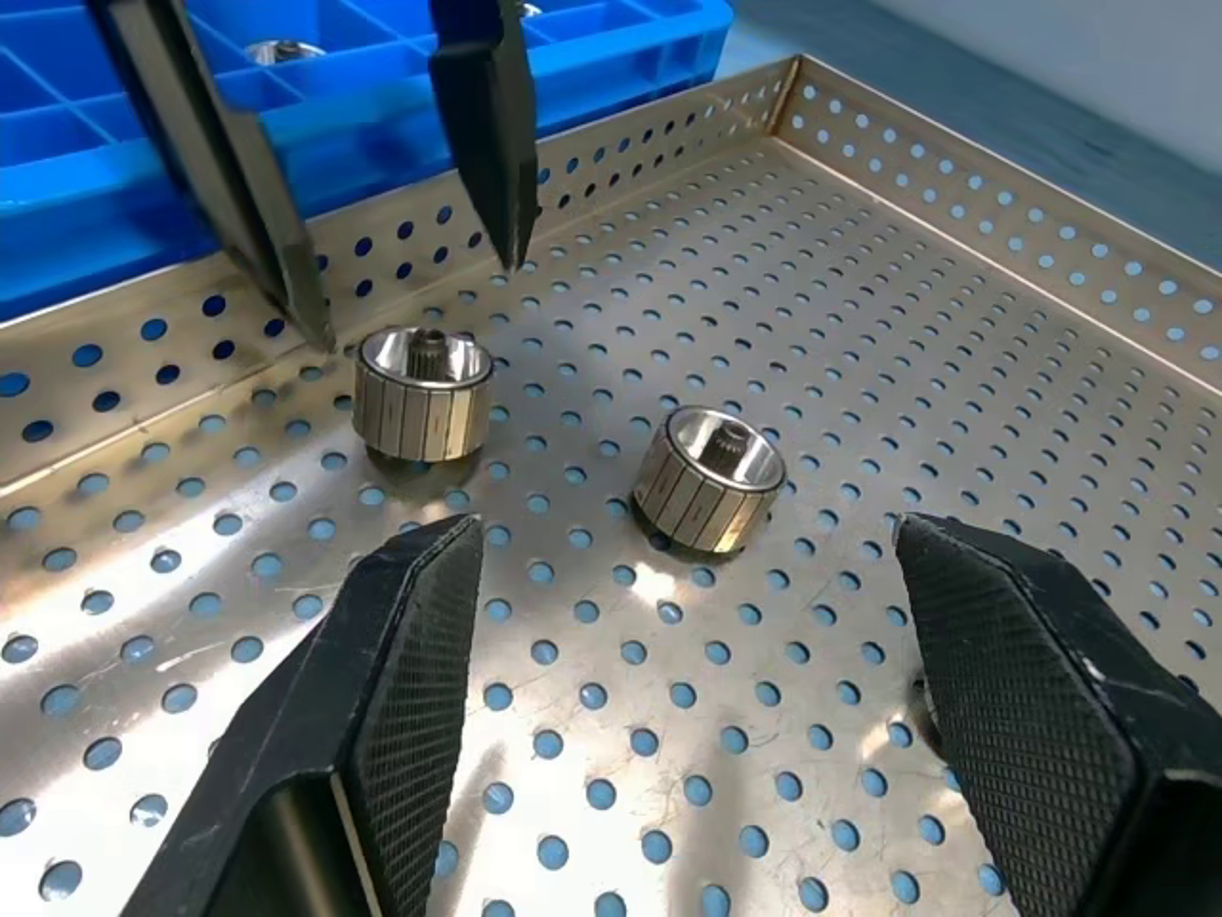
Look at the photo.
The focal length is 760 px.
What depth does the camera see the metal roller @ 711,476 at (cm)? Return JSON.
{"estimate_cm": 18.1}

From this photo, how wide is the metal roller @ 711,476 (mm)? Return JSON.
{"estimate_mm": 33}

